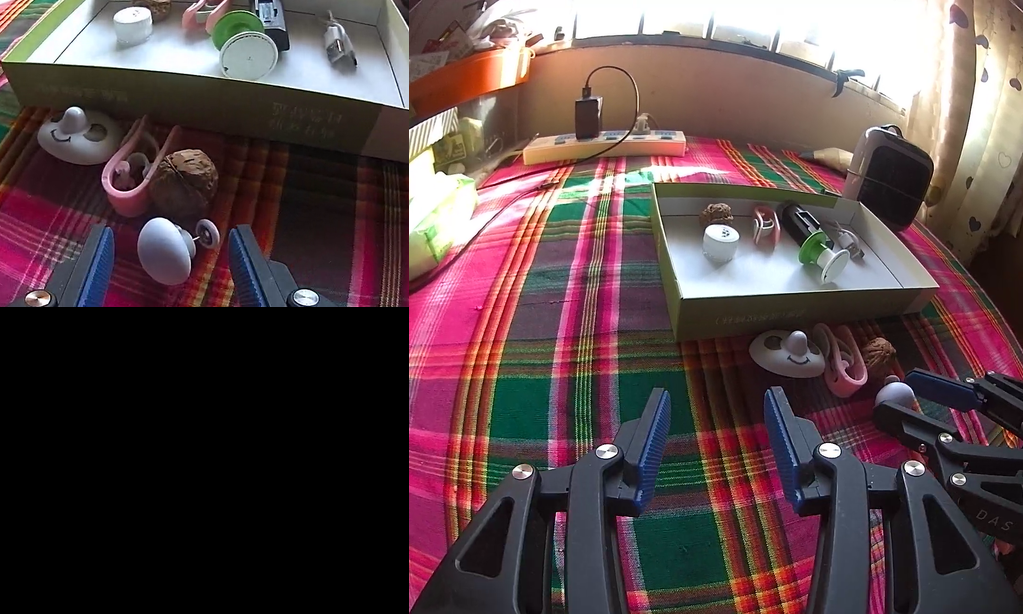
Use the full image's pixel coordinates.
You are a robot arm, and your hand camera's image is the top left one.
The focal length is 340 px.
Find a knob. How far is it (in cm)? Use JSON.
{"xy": [165, 256], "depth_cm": 11.2}
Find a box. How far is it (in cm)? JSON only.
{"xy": [215, 104], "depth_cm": 15.7}
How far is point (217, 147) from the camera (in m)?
0.17
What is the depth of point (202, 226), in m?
0.13
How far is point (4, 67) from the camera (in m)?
0.18
